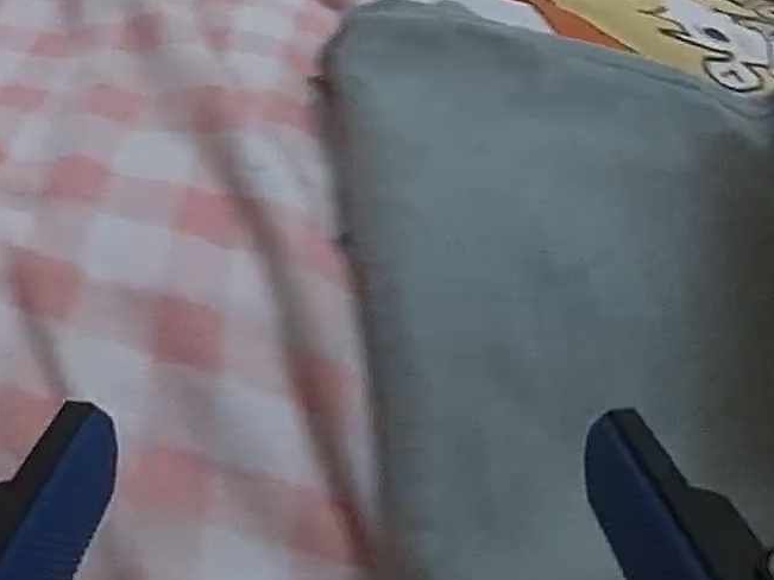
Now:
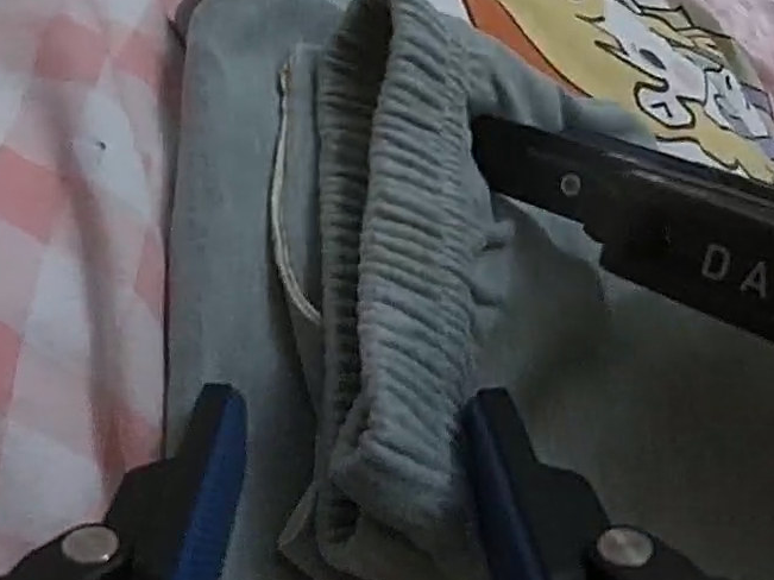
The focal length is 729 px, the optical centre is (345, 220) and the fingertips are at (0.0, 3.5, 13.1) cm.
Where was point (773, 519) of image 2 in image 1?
out of view
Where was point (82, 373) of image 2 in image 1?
[276, 337]
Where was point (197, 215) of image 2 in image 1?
[377, 196]
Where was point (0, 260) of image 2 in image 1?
[199, 264]
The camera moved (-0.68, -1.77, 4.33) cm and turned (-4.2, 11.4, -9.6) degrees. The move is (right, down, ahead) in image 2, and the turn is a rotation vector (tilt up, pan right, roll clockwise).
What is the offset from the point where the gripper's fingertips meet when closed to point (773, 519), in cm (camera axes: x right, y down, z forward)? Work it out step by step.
Match in image 1: out of view, so can't triangulate
Estimated depth ≈ 12.5 cm
Right of the camera ≈ 9.0 cm
Down from the camera ≈ 6.3 cm
Offset = (right, down, depth) − fingertips = (9.0, 6.3, 12.5) − (0.0, 3.5, 13.1) = (9.0, 2.8, -0.6) cm
Between the fingers? no
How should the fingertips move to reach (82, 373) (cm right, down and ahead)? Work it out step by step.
Match in image 1: (276, 337)
Lens distortion: significant, but it mostly cancels in the depth
With the camera's turn undone = (276, 337) rotated by (4.2, -11.4, 9.6) degrees = (112, 261)
Disparity in y = 261 − 373 = -112 px
Pixels from centre = 261 − 220 = 41 px
Depth = (focal length × move down − pixels from centre × move ahead) / disparity = (729 × (-1.77) − 41 × 4.33) / (-112) = (-1290.33 − 177.53) / (-112) = -1467.86 / (-112) = 13.1 cm
Right of the camera ≈ -5.0 cm
Down from the camera ≈ 2.9 cm
Offset = (right, down, depth) − fingertips = (-5.0, 2.9, 13.1) − (0.0, 3.5, 13.1) = (-5.0, -0.6, 0.0) cm
Between the fingers? no
